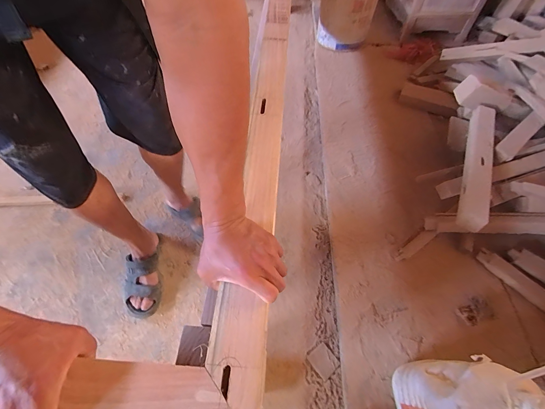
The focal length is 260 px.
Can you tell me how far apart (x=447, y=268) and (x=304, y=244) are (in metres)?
0.423

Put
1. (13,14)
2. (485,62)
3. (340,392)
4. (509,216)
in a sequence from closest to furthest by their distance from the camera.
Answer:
(13,14) < (340,392) < (509,216) < (485,62)

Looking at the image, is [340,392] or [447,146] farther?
[447,146]

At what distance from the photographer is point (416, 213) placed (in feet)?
2.832

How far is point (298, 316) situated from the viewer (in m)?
0.764

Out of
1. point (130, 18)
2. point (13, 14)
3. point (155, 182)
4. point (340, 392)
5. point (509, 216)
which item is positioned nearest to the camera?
point (13, 14)

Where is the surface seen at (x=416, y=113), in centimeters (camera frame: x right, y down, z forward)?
(64.0, -40.4, 116.6)

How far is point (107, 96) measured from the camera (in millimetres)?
490

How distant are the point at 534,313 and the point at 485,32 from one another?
181.1 cm

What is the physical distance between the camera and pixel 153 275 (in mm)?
806

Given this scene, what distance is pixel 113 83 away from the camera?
0.468 m

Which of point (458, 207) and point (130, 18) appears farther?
point (458, 207)

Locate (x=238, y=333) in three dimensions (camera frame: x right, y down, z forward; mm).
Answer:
(-43, 163, 334)

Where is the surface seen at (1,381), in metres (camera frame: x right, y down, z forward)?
(-0.278, 0.181, 0.270)

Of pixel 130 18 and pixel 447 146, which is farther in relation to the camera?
pixel 447 146

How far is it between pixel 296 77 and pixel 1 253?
148.6 cm

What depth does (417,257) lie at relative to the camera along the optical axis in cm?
78.7

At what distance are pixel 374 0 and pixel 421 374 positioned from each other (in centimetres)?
171.2

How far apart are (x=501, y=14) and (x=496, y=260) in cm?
169.1

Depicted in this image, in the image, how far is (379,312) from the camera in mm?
710

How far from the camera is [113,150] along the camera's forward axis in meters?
1.132

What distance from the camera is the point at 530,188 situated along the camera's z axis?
2.350ft

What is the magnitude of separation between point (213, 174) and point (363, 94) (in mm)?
1299
